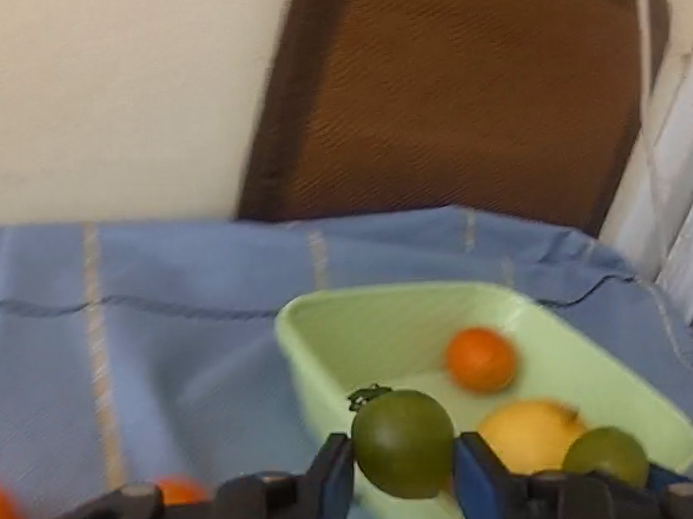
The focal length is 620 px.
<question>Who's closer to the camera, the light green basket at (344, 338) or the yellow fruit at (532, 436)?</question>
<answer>The yellow fruit, I think.</answer>
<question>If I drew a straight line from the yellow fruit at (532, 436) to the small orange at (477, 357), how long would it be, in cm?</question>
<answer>Around 10.5 centimetres, point to point.</answer>
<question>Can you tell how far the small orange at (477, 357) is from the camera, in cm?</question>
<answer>I'd say 35.8 centimetres.</answer>
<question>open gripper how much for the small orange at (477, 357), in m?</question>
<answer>Maybe 0.045 metres.</answer>
